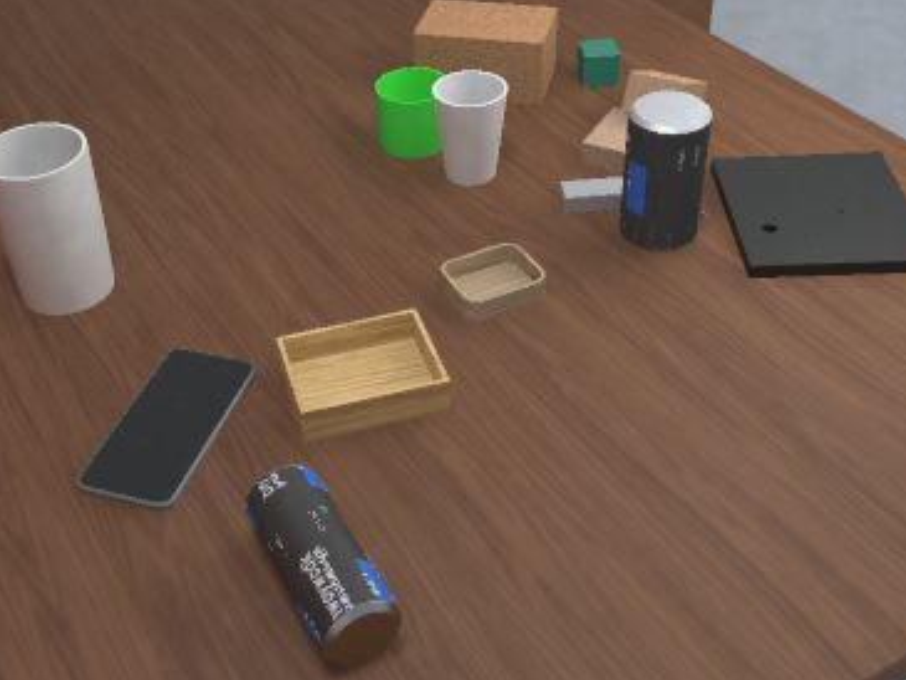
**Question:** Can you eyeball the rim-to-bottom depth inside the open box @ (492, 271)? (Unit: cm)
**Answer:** 1.8 cm

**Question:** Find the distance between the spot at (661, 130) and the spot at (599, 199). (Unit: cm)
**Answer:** 13.0 cm

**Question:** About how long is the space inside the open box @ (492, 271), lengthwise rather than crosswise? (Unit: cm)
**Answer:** 6.7 cm

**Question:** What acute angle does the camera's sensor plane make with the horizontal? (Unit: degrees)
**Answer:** 50°

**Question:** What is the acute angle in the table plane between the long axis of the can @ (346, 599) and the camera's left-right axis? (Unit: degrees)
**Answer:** 62°

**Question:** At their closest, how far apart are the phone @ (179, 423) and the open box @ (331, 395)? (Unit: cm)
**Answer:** 1.9 cm

